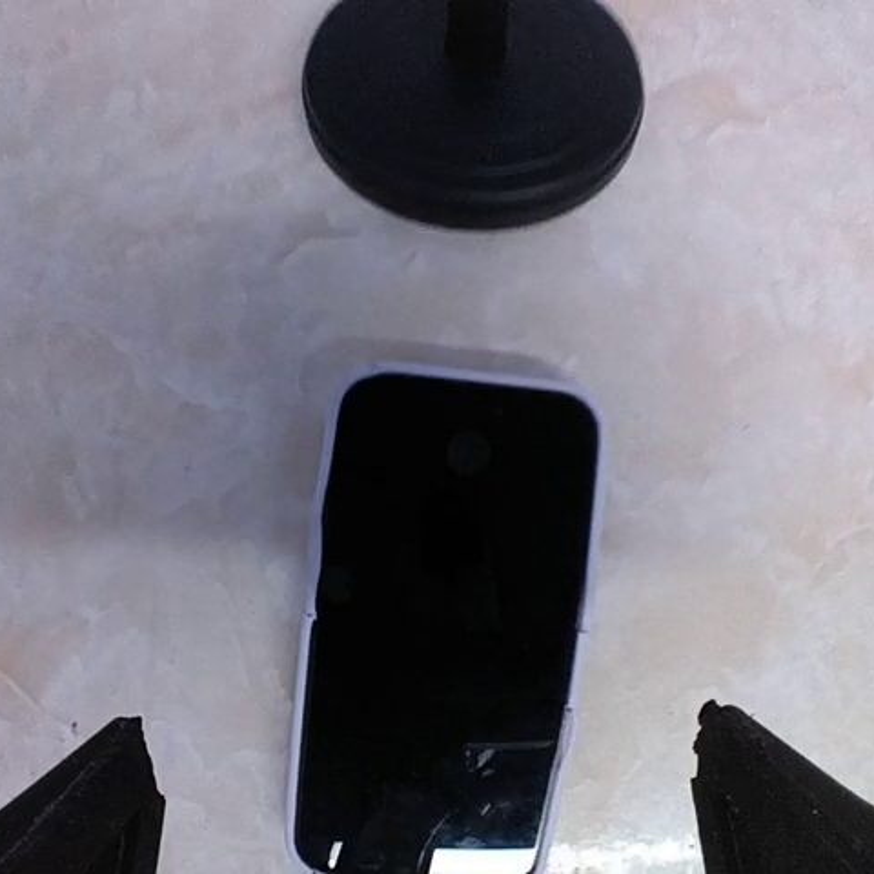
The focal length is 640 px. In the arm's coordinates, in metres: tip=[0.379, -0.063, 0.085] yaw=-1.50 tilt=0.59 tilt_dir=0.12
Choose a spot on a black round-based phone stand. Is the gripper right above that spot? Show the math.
Black round-based phone stand: at (470, 101)
Going straight down, the gripper lands at: (431, 667)
Error right in the image ≈ 0.016 m
Error up in the image ≈ 0.161 m
Image right, in the arm's axes = (cos(yaw), sin(yaw)) = (cos(-1.50), sin(-1.50)) = (0.071, -0.997)
Image up, in the arm's axes = (-sin(yaw), cos(yaw)) = (0.997, 0.071)
Move = error right × image right + error up × image up = 0.016 × (0.071, -0.997) + 0.161 × (0.997, 0.071) = (0.162, -0.005) m
Goal = tip + move = (0.379, -0.063) + (0.162, -0.005) = (0.541, -0.068) m
Distance to move = √(0.162² + (-0.005)²) = 0.162 m
Lined up (within 0.02 m)? 0.162 ≥ 0.02, so no
